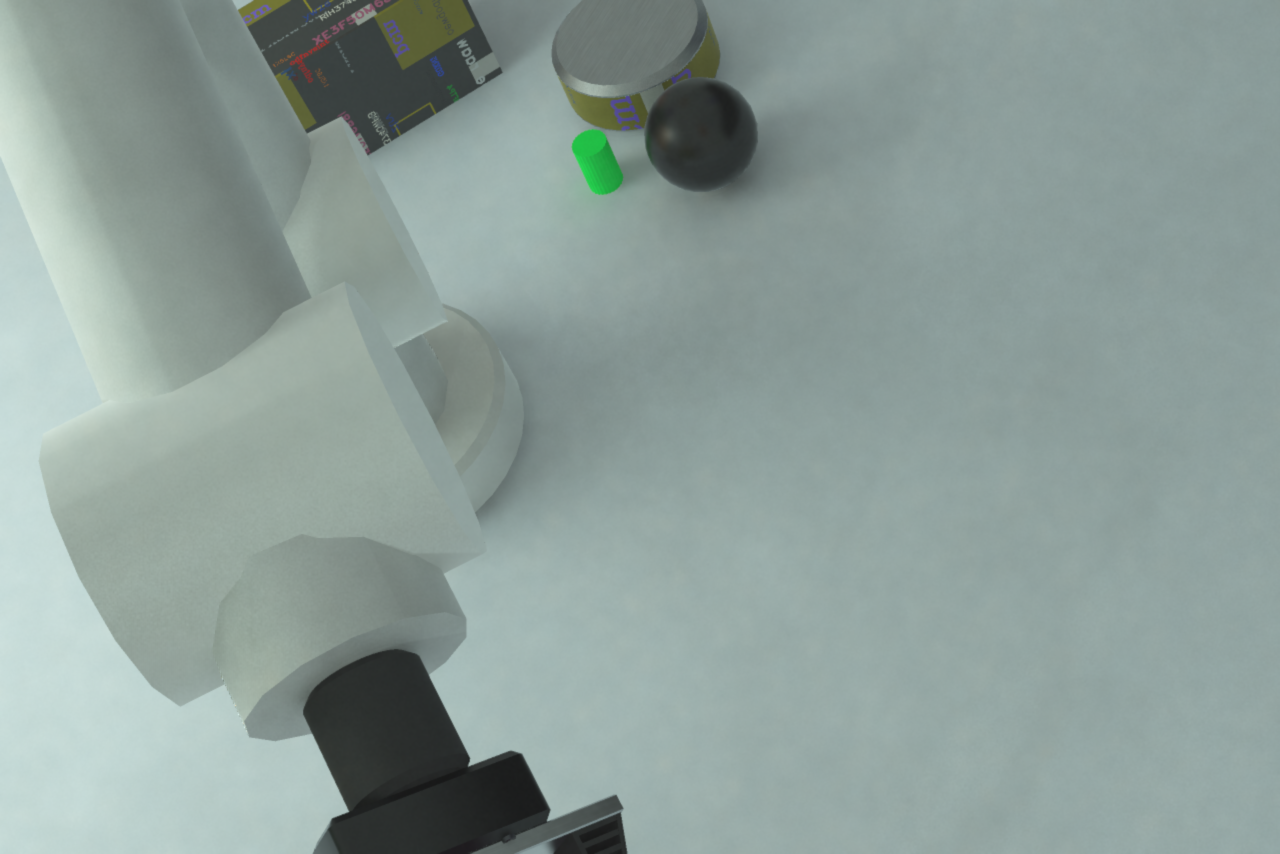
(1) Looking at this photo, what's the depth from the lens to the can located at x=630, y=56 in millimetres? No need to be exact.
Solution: approximately 1098 mm
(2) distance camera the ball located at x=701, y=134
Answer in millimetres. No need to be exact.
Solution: approximately 1033 mm
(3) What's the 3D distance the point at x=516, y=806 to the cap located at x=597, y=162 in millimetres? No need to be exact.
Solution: approximately 494 mm
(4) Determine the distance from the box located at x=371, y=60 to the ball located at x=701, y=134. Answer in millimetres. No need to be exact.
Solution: approximately 199 mm
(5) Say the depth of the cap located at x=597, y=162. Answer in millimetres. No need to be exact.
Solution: approximately 1077 mm
